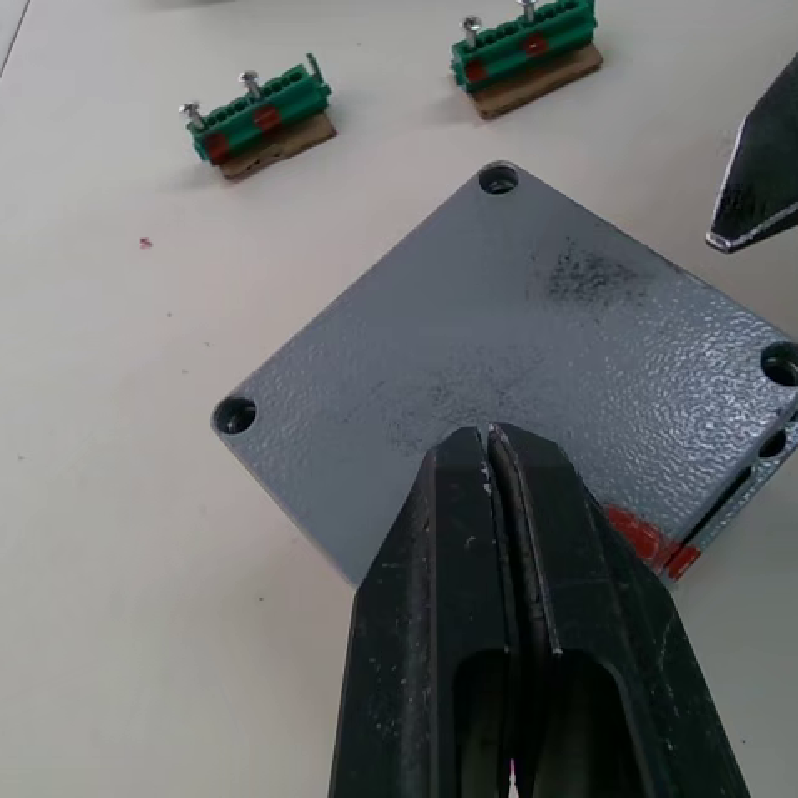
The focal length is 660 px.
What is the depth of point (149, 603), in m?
0.155
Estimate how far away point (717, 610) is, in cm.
12.8
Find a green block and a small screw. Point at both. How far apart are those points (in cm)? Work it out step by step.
Green block: at (297, 95), depth ≈ 20.4 cm
Small screw: at (473, 22), depth ≈ 19.0 cm
Difference across the image ≈ 5.6 cm
Depth difference = 20.4 - 19.0 = 1.4 cm
Straight-line distance = √(difference across the image² + depth difference²) = √(5.6² + 1.4²) = 5.8 cm
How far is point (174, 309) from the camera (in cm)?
19.4
